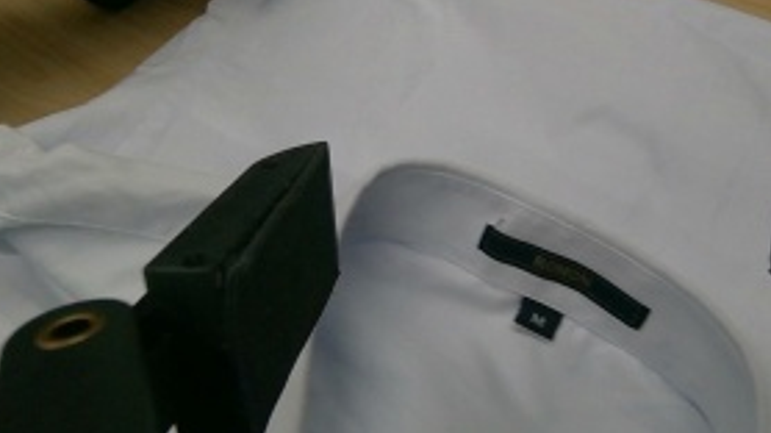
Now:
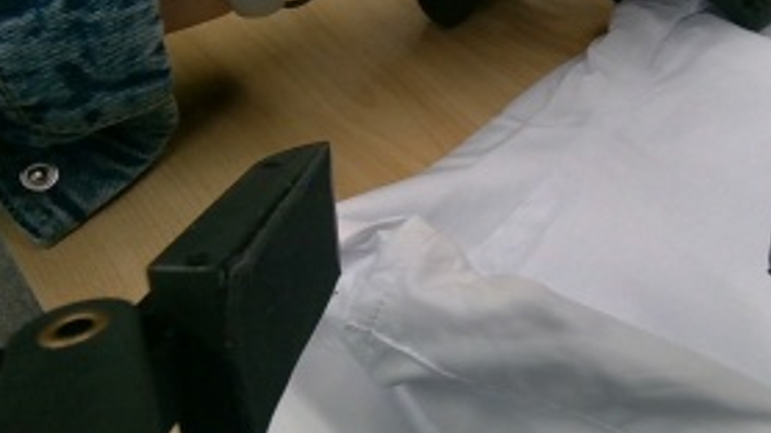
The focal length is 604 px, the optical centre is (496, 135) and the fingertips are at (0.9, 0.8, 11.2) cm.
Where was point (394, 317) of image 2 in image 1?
out of view
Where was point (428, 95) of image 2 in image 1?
[92, 64]
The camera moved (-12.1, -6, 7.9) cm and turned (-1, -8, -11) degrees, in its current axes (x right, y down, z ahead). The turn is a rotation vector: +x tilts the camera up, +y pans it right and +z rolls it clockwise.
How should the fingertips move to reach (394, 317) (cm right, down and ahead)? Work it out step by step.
In image 1: out of view, so can't triangulate
Depth by eye ≈ 14.7 cm
Right of the camera = (x − centre x) × depth / focal length = (394 − 496) × 14.7 / 604 = -2.5 cm
Down from the camera = (y − centre y) × depth / focal length = (317 − 135) × 14.7 / 604 = 4.4 cm
From the fingertips = (right, down, depth) − fingertips = (-2.5, 4.4, 14.7) − (0.9, 0.8, 11.2) = (-3.4, 3.6, 3.5) cm
Between the fingers? no
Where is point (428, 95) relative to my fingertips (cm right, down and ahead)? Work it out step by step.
In image 1: (92, 64)
Lens distortion: small
Corrected for the turn = (92, 64) rotated by (1, 8, 11) degrees = (223, -4)
Disparity in x = 223 − 428 = -205 px
Pixels from centre = 223 − 496 = -273 px
Depth = (focal length × move right − pixels from centre × move ahead) / disparity = (604 × (-12.1) − (-273) × 7.9) / (-205) = (-7308.4 − (-2156.7)) / (-205) = -5151.7 / (-205) = 25.1 cm
Right of the camera = (x − centre x) × depth / focal length = (428 − 496) × 25.1 / 604 = -2.8 cm
Down from the camera = (y − centre y) × depth / focal length = (95 − 135) × 25.1 / 604 = -1.7 cm
From the fingertips = (right, down, depth) − fingertips = (-2.8, -1.7, 25.1) − (0.9, 0.8, 11.2) = (-3.7, -2.5, 13.9) cm
Between the fingers? no
